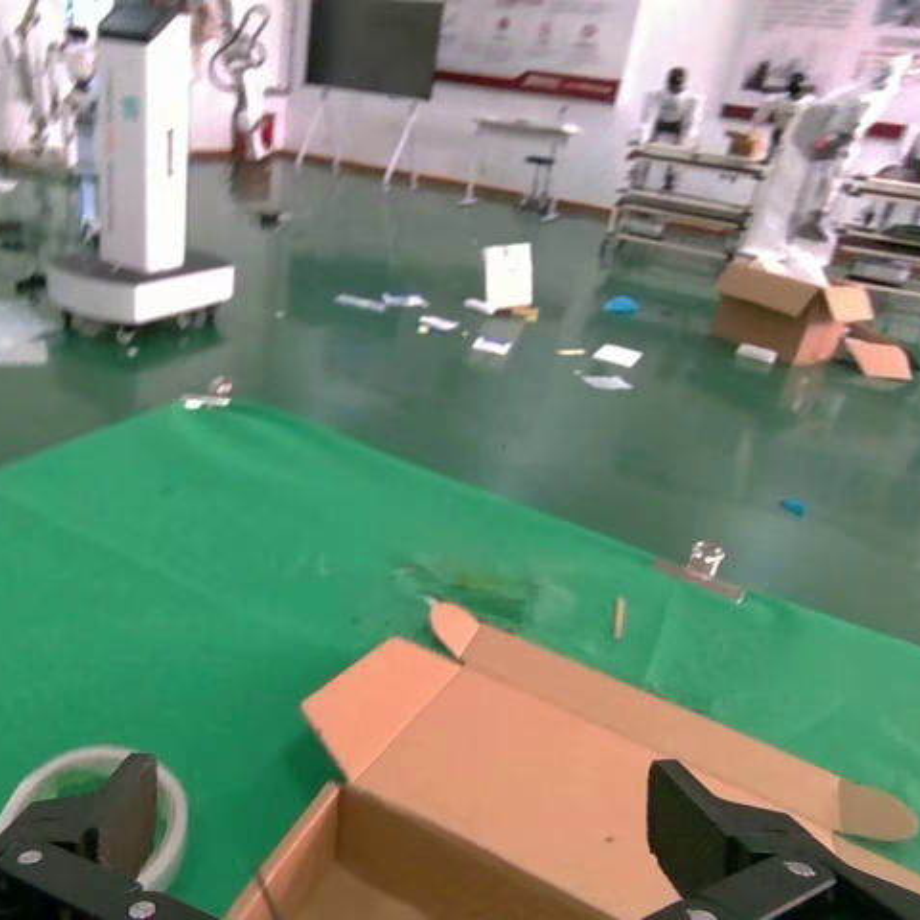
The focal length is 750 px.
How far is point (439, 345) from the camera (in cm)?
353.1
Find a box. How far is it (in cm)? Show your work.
Location: (790, 317)
Endpoints: (783, 360), (800, 280)
Apparent size = √((800 − 783)² + (360 − 280)²) = 82 px
Real size ≈ 39.1 cm
Distance = focal length × real size ÷ apparent size = 750 × 39.1 ÷ 82 = 357.6 cm
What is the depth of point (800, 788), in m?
0.442
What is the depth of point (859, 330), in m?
4.122
